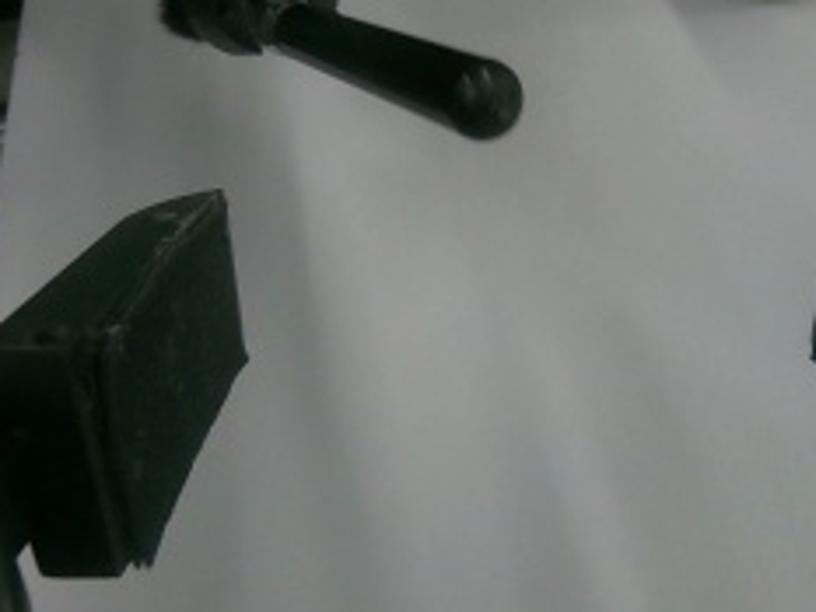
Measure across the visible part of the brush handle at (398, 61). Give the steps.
Actual size ≈ 1.0 cm
Edge pixels: (382, 97), (408, 40)
Size in the image = √((408 − 382)² + (97 − 40)²) = 63 px
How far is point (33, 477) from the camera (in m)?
0.070
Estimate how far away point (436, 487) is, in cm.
20.3
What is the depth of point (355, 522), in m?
0.199
